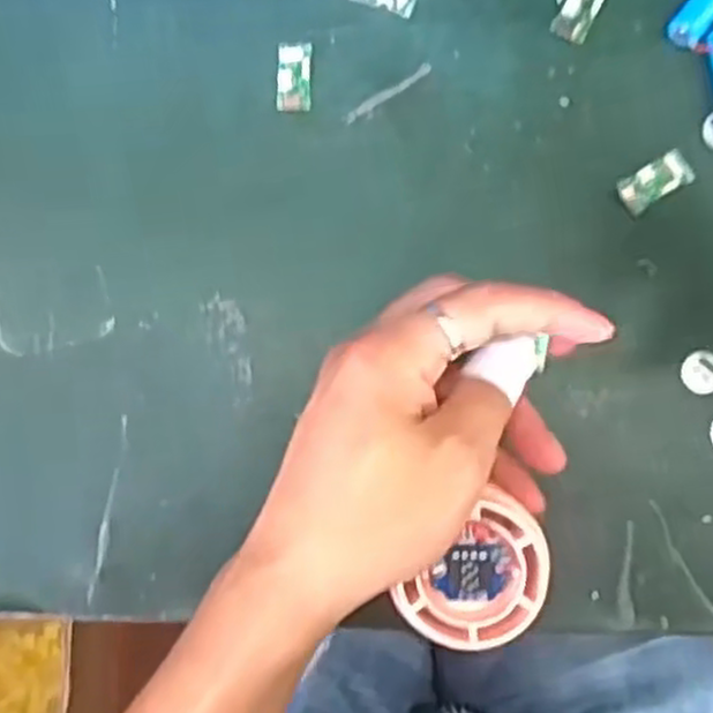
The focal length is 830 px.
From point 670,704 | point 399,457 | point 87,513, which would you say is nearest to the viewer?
point 399,457

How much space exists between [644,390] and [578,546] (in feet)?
0.23

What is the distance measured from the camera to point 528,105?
37.6cm

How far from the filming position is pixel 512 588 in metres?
0.31

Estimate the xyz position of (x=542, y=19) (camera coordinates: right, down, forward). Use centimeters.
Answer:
(8.2, -15.1, 37.7)

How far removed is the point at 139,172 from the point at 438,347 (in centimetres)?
16.9

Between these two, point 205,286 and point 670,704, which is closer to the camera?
point 205,286

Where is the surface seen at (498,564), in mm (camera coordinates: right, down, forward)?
(50, 75, 314)

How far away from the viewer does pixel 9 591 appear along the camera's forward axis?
35.2cm

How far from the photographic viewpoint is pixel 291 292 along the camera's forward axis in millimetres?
369

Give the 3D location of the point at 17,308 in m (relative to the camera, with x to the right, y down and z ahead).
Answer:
(-0.154, -0.022, 0.363)

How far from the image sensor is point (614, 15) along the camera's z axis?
37.8cm

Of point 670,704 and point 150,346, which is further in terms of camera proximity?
point 670,704

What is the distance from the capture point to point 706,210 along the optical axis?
374mm

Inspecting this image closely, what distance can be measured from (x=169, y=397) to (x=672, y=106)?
0.835 ft

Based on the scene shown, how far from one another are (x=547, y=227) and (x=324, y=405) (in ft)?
0.48

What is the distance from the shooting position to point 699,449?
0.37m

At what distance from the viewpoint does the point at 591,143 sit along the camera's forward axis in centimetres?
37.6

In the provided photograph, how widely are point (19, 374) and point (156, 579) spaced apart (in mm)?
109

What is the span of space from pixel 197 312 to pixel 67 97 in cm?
11.9

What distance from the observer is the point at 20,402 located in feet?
1.18

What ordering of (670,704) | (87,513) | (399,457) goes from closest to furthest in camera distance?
(399,457) < (87,513) < (670,704)

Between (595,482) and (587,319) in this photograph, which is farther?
(595,482)
